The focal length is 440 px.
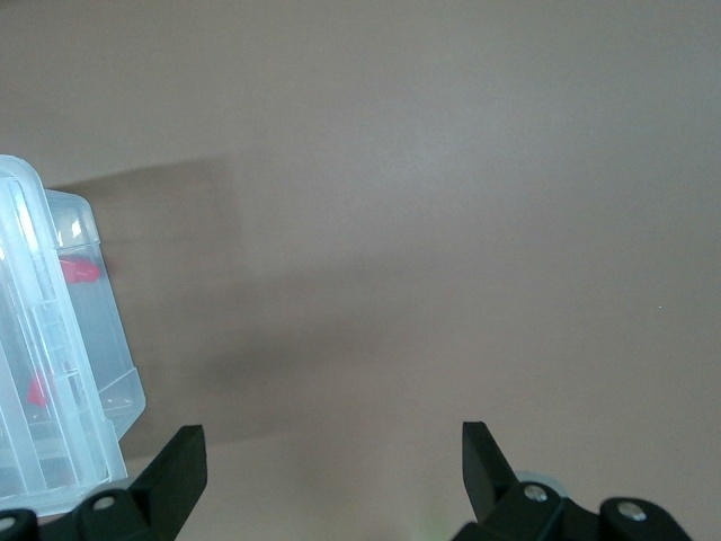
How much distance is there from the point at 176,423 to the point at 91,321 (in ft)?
0.653

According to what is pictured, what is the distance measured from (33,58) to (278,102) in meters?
0.341

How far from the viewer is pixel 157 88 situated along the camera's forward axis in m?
0.592

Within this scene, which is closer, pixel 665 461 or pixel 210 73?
pixel 210 73

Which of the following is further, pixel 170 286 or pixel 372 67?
pixel 170 286

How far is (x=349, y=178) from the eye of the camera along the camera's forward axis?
0.604m

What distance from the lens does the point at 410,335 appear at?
2.084 feet

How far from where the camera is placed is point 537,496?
10.3cm

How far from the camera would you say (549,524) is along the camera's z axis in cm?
9.5

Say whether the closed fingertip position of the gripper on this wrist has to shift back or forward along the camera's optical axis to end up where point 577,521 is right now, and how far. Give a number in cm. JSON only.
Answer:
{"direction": "back", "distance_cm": 6.3}

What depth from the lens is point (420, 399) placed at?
65.0 centimetres

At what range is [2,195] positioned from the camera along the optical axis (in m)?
0.434

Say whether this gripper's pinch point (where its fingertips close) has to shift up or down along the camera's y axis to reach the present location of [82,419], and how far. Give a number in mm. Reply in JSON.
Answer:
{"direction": "down", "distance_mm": 105}

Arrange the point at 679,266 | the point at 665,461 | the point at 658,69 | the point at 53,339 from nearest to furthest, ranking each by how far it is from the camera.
the point at 53,339, the point at 658,69, the point at 679,266, the point at 665,461

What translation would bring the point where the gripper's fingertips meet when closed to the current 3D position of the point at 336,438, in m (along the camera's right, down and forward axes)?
(-0.030, 0.194, 0.500)

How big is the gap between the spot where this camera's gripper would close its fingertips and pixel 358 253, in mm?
464

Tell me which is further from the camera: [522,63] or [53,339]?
[522,63]

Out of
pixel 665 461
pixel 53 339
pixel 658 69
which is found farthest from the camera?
pixel 665 461

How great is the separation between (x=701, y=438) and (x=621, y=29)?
59.8 centimetres

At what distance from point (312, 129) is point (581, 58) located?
0.370m

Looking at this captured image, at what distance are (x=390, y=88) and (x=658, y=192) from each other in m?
0.395

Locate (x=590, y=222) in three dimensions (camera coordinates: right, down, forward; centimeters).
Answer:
(31.7, -6.9, 60.3)

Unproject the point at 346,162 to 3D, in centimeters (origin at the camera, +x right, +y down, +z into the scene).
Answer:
(-2.3, -15.1, 60.0)

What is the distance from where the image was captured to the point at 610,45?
56.8 cm

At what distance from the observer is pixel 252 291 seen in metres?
0.632

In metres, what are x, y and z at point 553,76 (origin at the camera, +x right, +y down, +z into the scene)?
(0.253, -0.261, 0.576)

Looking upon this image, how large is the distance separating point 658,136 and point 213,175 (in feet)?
2.004
